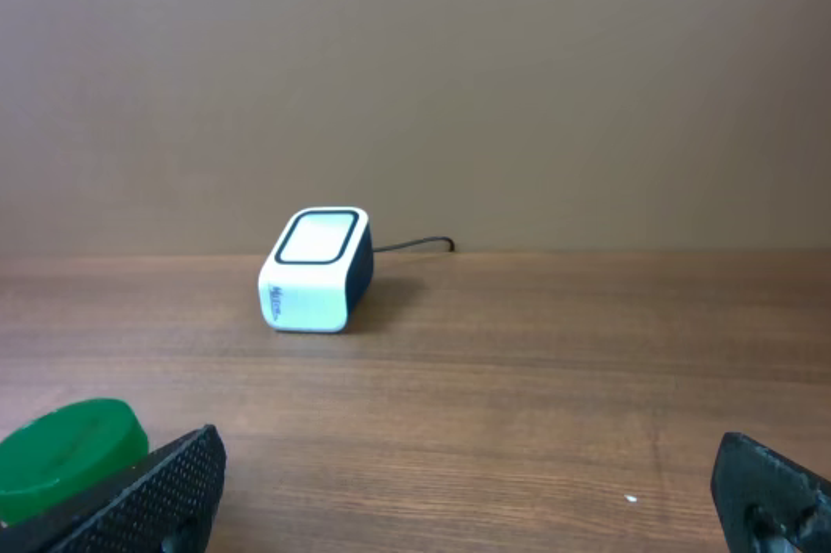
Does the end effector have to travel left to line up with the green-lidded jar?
yes
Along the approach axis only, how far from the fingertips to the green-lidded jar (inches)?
approx. 5 inches
